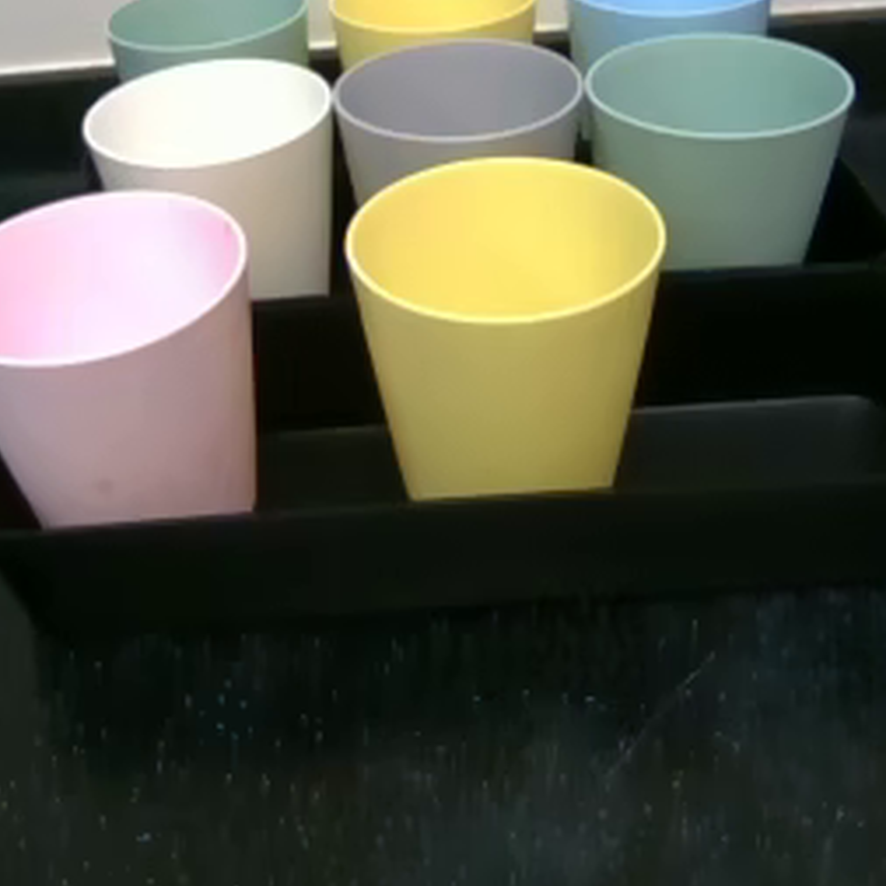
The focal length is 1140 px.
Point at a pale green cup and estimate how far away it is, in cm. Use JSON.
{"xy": [719, 106], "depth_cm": 40.0}
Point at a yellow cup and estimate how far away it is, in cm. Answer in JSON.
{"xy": [509, 246], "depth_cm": 31.7}
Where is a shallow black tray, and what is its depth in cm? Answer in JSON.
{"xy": [828, 446], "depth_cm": 33.7}
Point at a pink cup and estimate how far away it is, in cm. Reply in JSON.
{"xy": [89, 295], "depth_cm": 32.0}
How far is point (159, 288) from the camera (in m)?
0.322
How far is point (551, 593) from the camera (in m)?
0.292
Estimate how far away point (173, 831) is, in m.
0.251
